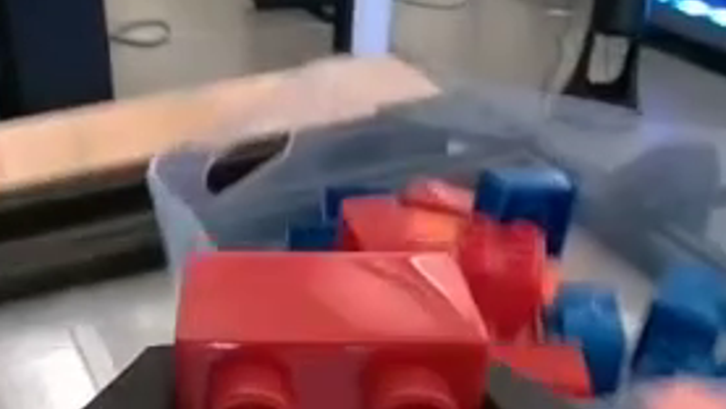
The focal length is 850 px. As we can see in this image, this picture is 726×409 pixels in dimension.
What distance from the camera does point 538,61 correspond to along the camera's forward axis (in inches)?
108.15

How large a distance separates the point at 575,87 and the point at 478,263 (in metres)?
2.258

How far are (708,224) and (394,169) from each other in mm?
126

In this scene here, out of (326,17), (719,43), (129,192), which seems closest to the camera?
(129,192)

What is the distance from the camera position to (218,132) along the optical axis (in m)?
0.495

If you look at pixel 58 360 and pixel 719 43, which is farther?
pixel 719 43

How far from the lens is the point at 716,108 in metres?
2.546

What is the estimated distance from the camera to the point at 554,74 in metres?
2.666

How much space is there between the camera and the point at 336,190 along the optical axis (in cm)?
37.4

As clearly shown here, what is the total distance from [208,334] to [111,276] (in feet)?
0.971

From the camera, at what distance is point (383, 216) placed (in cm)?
33.4

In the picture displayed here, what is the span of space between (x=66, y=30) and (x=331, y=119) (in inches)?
62.78

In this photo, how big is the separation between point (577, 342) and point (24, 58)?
1.860 m

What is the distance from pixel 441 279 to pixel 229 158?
0.248 meters

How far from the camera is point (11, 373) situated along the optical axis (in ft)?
1.011

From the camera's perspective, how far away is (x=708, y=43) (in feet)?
9.212

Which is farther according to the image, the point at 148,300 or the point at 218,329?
the point at 148,300

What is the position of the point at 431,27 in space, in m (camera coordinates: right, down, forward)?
(0.214, -0.592, 2.984)

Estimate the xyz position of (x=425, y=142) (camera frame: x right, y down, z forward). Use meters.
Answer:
(0.026, -0.027, 0.387)

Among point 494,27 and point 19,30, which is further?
point 494,27

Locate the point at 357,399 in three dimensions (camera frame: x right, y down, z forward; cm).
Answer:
(-0.1, 2.0, 8.8)

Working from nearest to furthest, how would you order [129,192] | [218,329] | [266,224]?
1. [218,329]
2. [266,224]
3. [129,192]

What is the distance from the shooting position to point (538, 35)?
2956mm
